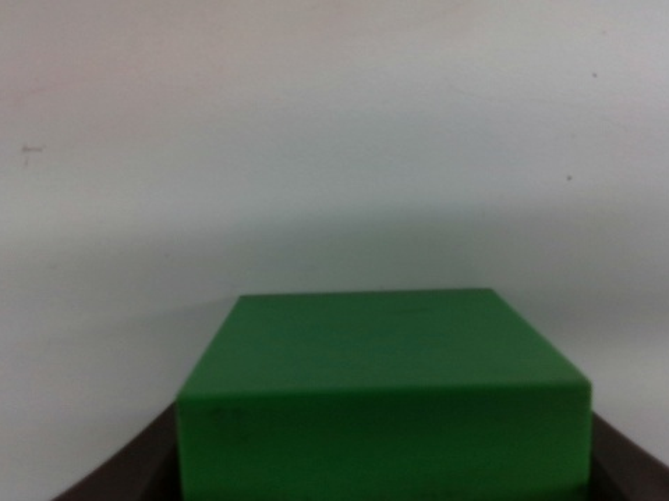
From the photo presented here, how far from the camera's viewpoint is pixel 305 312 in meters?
0.115

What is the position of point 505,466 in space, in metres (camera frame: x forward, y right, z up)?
(0.081, 0.022, -0.028)

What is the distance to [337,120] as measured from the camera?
0.127 m

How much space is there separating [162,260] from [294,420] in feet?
0.206

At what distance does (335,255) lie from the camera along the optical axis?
13.0 centimetres

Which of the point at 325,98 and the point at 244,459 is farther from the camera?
the point at 325,98

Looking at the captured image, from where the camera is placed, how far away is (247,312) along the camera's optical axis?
11.7 cm

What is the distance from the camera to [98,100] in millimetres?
125

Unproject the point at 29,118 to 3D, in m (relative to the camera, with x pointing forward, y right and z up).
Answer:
(0.125, -0.060, 0.026)

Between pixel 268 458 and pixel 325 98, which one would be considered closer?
pixel 268 458

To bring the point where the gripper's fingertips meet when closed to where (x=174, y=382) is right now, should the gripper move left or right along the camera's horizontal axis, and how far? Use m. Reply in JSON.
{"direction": "left", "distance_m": 0.043}

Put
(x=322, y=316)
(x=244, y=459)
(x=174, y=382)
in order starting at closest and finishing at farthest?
(x=244, y=459), (x=322, y=316), (x=174, y=382)

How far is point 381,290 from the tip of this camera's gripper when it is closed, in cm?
2.7

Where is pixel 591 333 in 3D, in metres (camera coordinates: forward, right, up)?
(0.133, 0.055, -0.018)

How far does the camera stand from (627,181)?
0.423ft

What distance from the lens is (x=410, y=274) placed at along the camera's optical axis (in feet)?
0.429

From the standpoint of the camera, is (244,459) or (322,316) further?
(322,316)

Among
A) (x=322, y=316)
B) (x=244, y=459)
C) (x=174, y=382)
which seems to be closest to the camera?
(x=244, y=459)

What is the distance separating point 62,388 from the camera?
0.134 meters

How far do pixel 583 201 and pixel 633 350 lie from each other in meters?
0.034

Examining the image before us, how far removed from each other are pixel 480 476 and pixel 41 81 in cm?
10.7

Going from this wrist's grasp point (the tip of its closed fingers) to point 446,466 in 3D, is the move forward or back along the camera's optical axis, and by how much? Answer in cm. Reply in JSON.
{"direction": "back", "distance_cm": 3.8}

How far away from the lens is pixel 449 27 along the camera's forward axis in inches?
4.88

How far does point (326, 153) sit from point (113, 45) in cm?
4.6

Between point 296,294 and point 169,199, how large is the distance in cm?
3.2

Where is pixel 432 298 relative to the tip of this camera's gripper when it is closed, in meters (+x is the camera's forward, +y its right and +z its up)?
(0.005, 0.011, 0.023)

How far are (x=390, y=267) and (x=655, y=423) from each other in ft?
0.223
